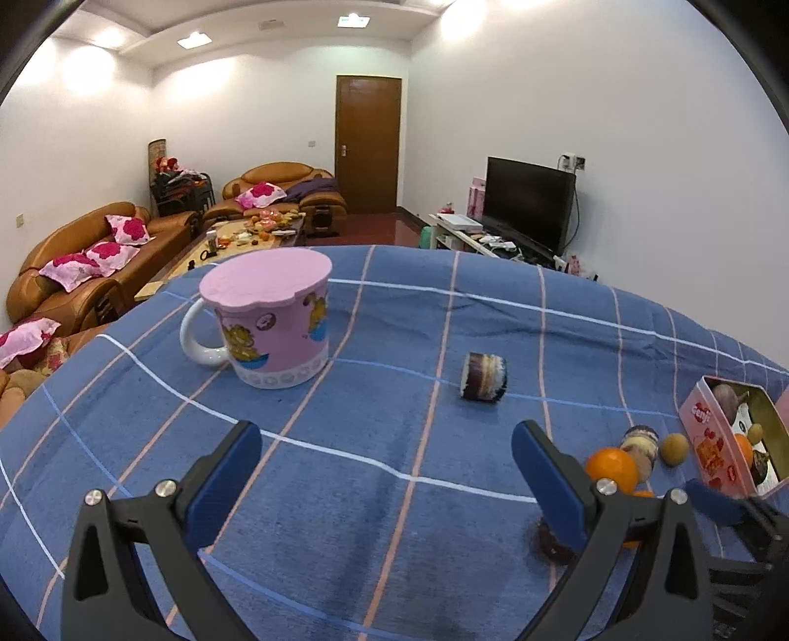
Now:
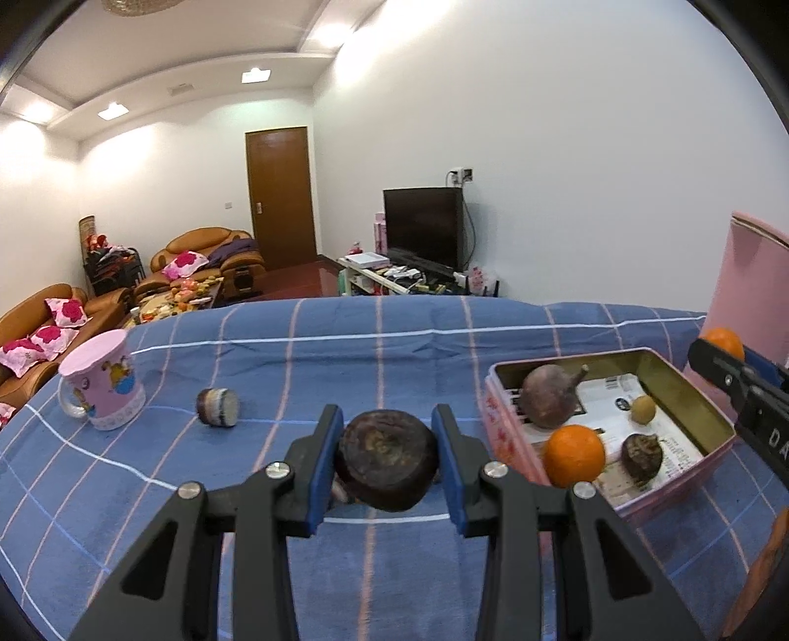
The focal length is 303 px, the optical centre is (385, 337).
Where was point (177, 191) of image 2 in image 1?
[259, 123]
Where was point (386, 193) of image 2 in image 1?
[491, 160]
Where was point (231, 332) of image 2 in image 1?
[463, 284]
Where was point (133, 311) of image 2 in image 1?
[209, 234]
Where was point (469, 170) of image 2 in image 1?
[581, 159]
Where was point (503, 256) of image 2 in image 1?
[602, 251]
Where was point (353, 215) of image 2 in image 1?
[444, 174]
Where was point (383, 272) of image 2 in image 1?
[478, 238]
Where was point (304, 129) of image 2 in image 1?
[398, 81]
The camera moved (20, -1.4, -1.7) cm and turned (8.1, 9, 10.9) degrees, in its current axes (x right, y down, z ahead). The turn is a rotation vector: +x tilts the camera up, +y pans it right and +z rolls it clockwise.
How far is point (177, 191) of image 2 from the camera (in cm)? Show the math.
In image 1: (259, 123)
Lens distortion: too large to triangulate
Depth ≈ 295.9 cm
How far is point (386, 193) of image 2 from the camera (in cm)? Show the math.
In image 1: (491, 160)
Lens distortion: too large to triangulate
Depth ≈ 190.6 cm
